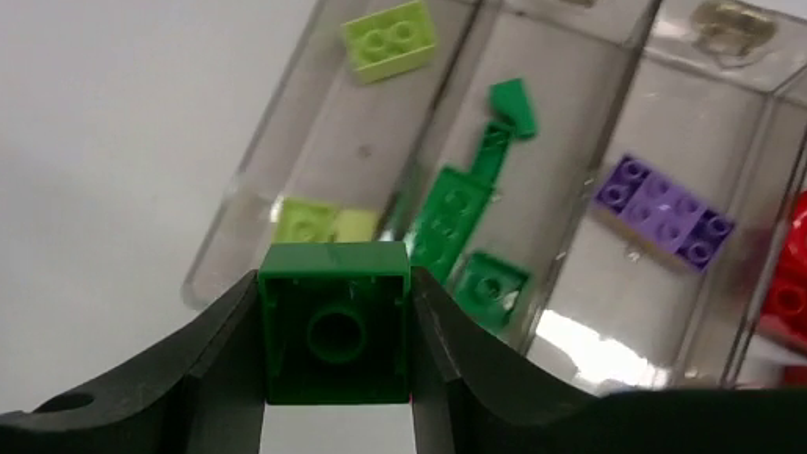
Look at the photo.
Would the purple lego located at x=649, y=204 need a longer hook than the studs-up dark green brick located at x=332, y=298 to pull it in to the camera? yes
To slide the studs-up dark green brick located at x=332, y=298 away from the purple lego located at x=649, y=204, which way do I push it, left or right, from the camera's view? left
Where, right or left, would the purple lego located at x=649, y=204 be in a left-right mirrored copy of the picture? left
